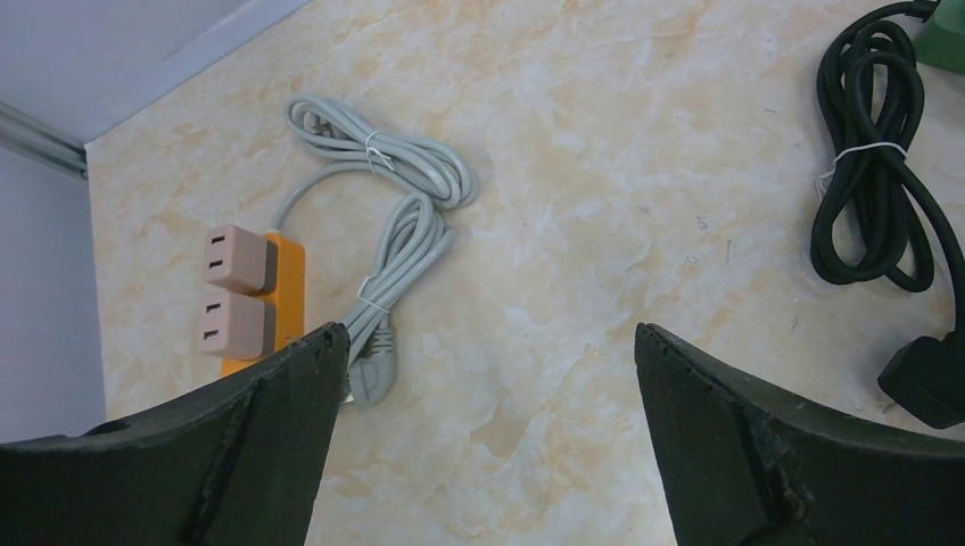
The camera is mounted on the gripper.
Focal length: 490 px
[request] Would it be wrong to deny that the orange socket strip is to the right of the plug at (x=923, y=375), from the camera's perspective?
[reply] no
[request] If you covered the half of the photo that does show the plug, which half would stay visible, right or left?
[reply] left
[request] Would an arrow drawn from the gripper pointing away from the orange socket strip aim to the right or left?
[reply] right
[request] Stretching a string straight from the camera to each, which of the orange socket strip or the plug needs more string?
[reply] the orange socket strip
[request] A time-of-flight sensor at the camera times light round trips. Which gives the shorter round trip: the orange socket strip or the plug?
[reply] the plug
